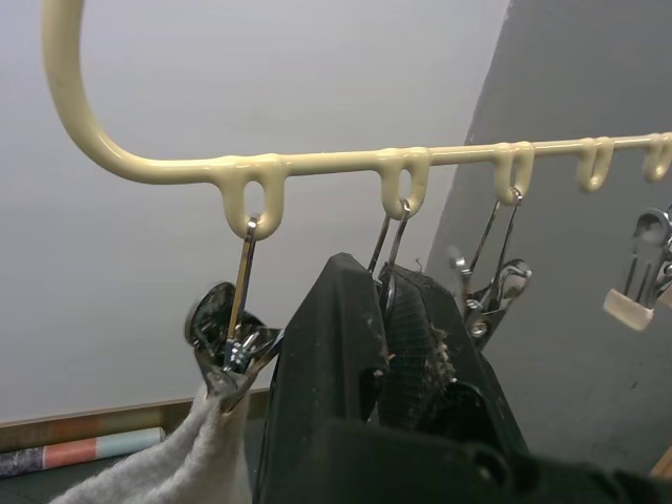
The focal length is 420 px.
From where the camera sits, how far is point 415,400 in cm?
6.6

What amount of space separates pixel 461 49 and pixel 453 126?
0.140m

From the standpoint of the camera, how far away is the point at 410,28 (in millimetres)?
706

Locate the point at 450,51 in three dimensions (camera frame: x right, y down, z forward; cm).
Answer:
(21.3, -36.6, 75.5)

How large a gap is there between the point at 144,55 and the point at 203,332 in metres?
0.602

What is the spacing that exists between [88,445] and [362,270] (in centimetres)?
99.1

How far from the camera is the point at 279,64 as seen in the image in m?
0.648

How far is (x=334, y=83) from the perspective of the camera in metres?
0.697

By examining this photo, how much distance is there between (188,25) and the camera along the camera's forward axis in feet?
1.891

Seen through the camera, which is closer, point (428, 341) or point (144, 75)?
point (428, 341)

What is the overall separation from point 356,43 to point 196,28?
0.254 metres

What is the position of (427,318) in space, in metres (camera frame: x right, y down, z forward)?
(0.017, 0.012, 0.074)

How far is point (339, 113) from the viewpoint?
72.5cm

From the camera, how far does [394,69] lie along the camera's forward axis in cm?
72.8

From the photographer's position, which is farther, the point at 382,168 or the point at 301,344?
the point at 382,168

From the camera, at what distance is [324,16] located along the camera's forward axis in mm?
642

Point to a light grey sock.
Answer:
(173, 473)
